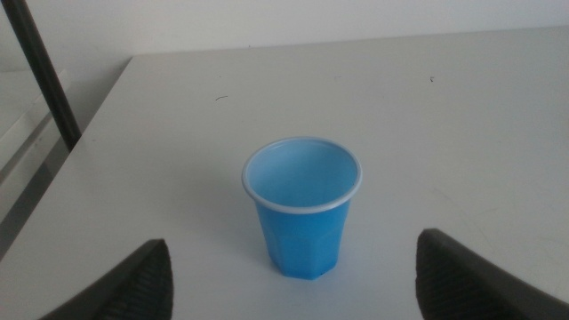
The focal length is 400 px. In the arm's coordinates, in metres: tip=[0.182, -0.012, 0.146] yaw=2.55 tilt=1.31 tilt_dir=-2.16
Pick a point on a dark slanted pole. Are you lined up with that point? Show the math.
Dark slanted pole: at (40, 71)
Where the gripper would land, going straight down: below the image
Error right in the image ≈ -0.246 m
Error up in the image ≈ 0.300 m
Image right, in the arm's axes = (cos(yaw), sin(yaw)) = (cos(2.55), sin(2.55)) = (-0.830, 0.558)
Image up, in the arm's axes = (-sin(yaw), cos(yaw)) = (-0.558, -0.830)
Move = error right * image right + error up * image up = -0.246 * (-0.830, 0.558) + 0.300 * (-0.558, -0.830) = (0.037, -0.386) m
Target = tip + move = (0.182, -0.012) + (0.037, -0.386) = (0.219, -0.398) m
Distance to move = sqrt(0.037^2 + (-0.386)^2) = 0.388 m
Lined up (within 0.02 m)? 0.388 >= 0.02, so no
